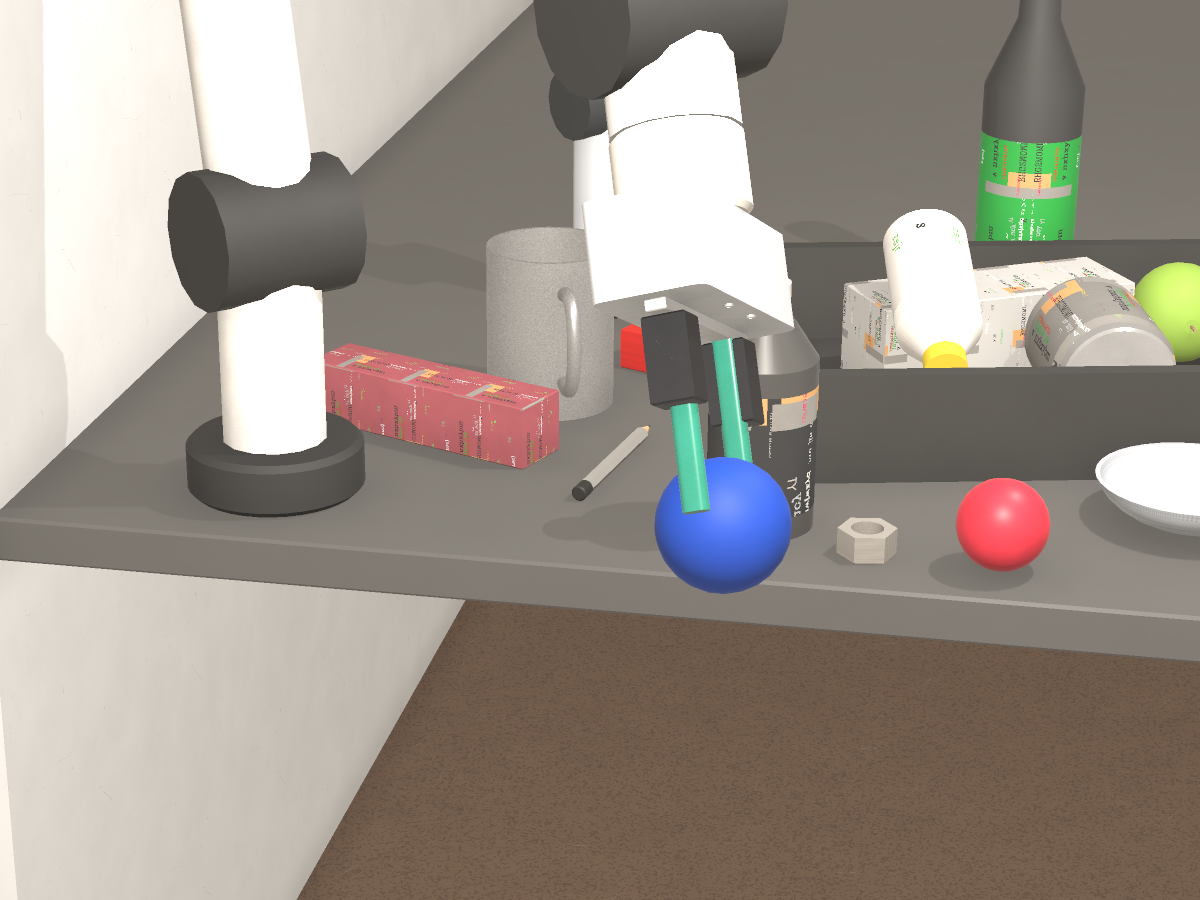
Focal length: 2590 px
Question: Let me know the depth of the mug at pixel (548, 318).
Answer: About 178cm

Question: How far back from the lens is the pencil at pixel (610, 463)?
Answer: About 171cm

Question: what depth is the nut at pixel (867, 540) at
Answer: About 157cm

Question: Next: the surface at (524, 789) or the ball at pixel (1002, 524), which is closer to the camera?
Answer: The ball at pixel (1002, 524)

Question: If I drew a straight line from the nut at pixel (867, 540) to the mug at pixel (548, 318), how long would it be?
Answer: About 32cm

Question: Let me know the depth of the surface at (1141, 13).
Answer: About 312cm

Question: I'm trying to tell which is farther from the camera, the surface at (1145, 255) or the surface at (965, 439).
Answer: The surface at (1145, 255)

